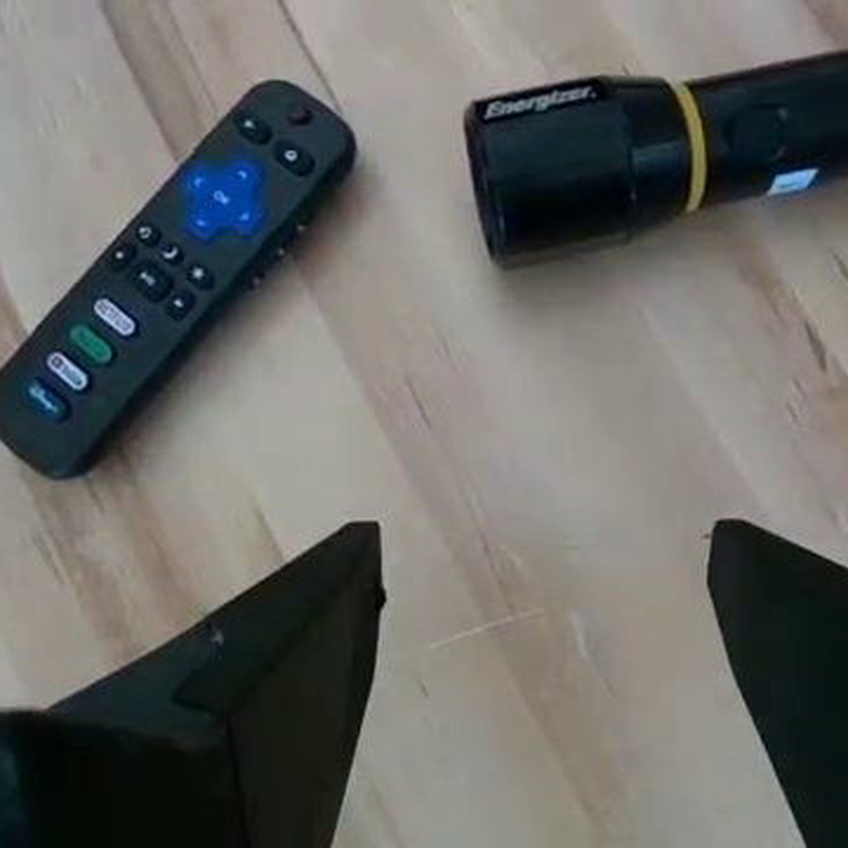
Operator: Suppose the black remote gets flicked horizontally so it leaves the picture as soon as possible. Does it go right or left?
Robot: Left.
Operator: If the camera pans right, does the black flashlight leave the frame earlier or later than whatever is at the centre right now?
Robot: Later.
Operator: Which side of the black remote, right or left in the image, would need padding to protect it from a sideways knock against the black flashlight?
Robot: Right.
